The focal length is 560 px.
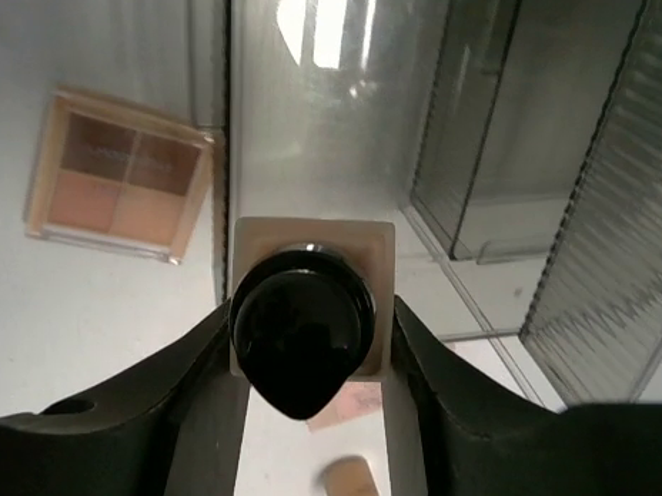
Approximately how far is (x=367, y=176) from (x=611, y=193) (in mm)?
141

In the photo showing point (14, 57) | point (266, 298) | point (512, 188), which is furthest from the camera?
point (512, 188)

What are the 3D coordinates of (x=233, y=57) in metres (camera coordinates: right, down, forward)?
(-0.040, -0.078, 0.228)

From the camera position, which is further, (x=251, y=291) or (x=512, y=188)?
(x=512, y=188)

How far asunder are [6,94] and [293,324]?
0.18m

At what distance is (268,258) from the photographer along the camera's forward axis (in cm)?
10.2

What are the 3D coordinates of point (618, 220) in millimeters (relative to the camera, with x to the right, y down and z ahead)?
(79, -8, 151)

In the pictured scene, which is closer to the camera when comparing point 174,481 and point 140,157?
point 174,481

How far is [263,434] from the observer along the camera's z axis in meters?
0.37

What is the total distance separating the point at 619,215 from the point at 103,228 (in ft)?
0.68

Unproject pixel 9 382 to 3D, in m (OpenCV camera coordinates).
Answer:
(-0.168, 0.070, 0.294)

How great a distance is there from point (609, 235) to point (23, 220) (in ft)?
0.76

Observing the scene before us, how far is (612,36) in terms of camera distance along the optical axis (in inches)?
10.42

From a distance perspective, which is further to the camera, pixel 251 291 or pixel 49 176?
pixel 49 176

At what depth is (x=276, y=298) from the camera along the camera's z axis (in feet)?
0.32

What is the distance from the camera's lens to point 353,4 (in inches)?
8.99

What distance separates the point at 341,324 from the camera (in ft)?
0.32

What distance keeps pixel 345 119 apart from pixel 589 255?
13.2 cm

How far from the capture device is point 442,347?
0.10 metres

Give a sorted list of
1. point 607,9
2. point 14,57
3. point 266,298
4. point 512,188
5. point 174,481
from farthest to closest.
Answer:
point 512,188 → point 607,9 → point 14,57 → point 266,298 → point 174,481

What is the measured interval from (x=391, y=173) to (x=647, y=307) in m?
0.16

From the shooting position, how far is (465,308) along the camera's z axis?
0.35 meters

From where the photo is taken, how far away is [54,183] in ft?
0.77
